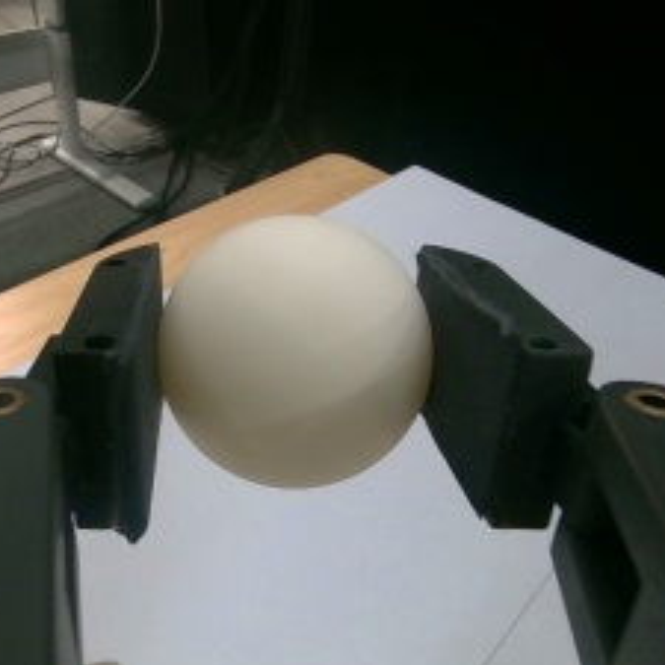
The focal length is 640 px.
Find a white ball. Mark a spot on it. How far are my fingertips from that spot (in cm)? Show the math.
Where the fingertips would meet: pixel (275, 326), depth ≈ 10.8 cm
White ball: pixel (294, 356), depth ≈ 9.7 cm
Forward = object depth - fingertip depth = 9.7 - 10.8 = -1.1 cm
Right of the fingertips ≈ 0.2 cm
Down from the fingertips ≈ 0.5 cm
Distance = sqrt(forward^2 + right^2 + down^2) = sqrt((-1.1)^2 + 0.2^2 + 0.5^2) = 1.2 cm
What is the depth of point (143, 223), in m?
1.800
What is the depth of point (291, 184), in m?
0.643
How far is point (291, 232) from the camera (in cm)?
10.9
